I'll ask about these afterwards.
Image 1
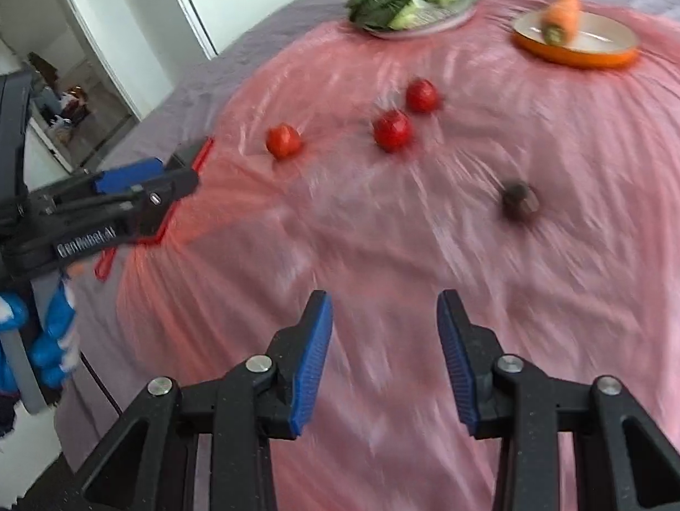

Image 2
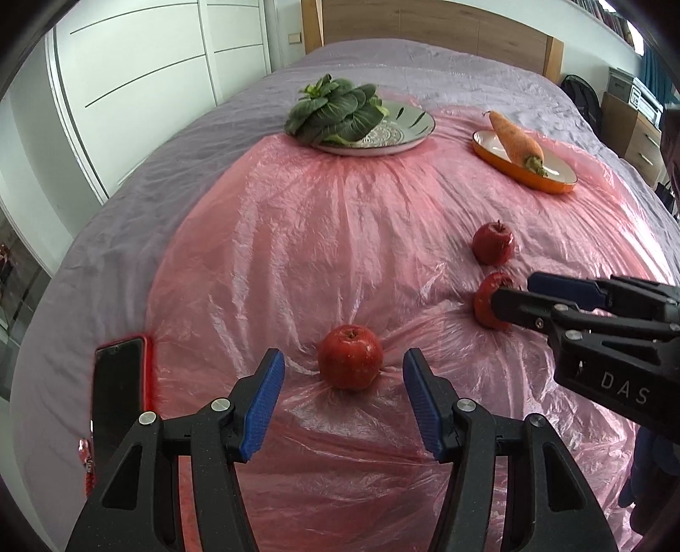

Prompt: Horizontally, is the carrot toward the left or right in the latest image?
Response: right

